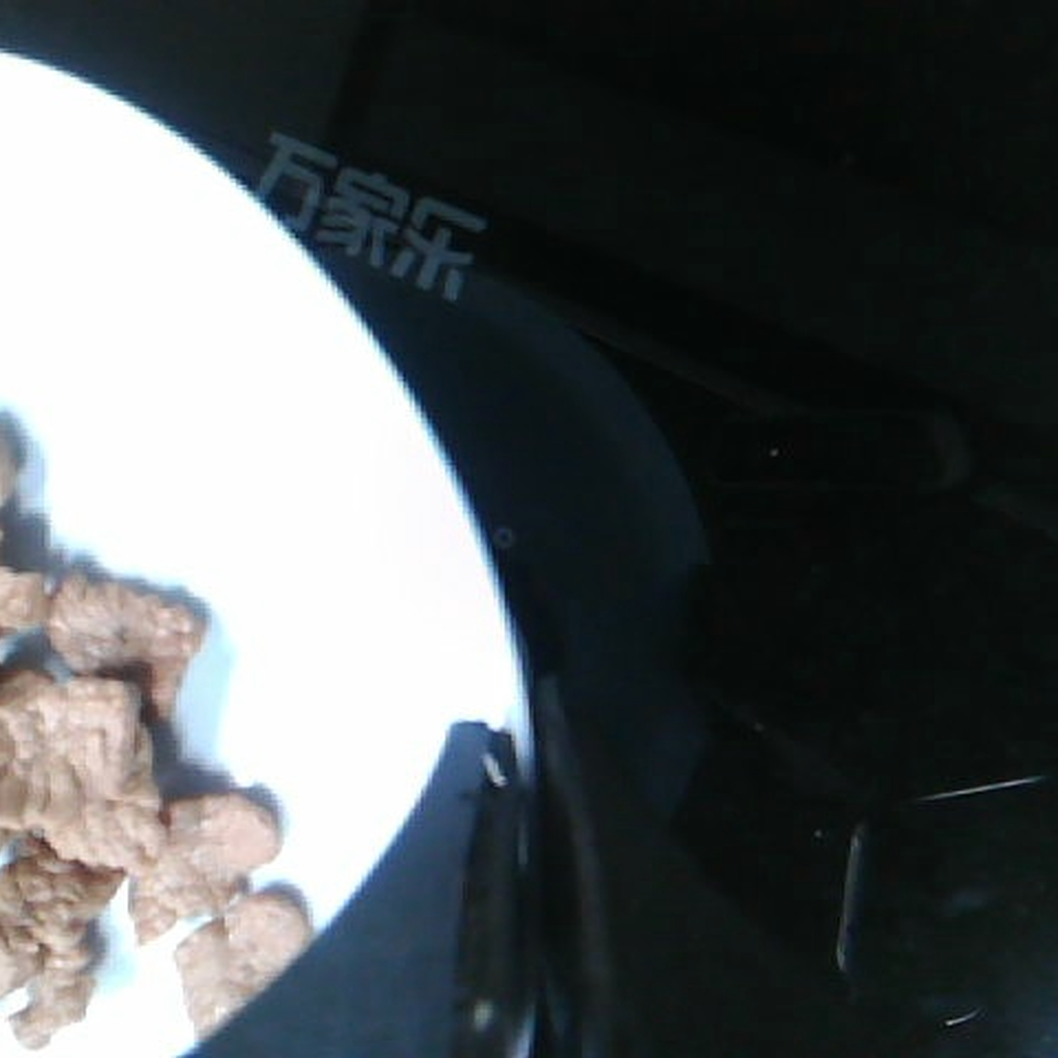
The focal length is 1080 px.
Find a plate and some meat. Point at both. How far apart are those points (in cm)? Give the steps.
Plate: pixel (29, 252), depth ≈ 14.1 cm
Meat: pixel (111, 629), depth ≈ 14.7 cm
Gap across the image ≈ 5.0 cm
Depth gap = 14.7 − 14.1 = 0.6 cm
Total distance = √(gap across the image² + depth gap²) = √(5.0² + 0.6²) = 5.0 cm
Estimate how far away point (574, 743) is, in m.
0.104
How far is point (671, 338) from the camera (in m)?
0.176
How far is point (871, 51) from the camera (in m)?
0.167
